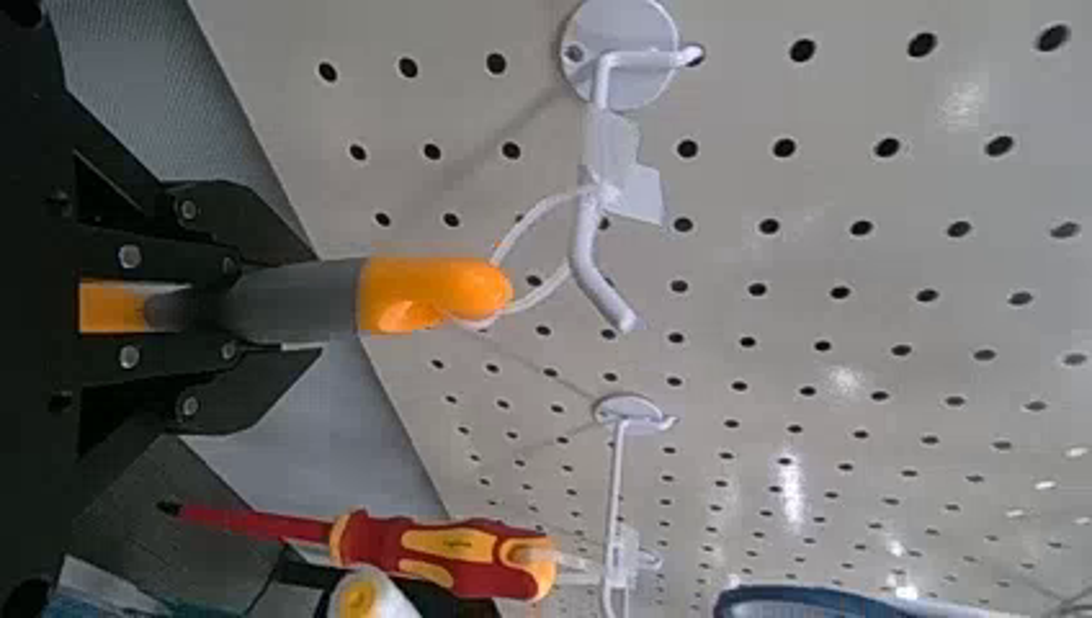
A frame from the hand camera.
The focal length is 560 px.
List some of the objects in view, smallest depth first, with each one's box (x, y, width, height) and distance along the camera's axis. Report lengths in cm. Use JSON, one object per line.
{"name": "white metal hook", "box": [569, 46, 134, 286], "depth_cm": 9.3}
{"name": "white metal hook", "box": [595, 394, 82, 224], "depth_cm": 27.5}

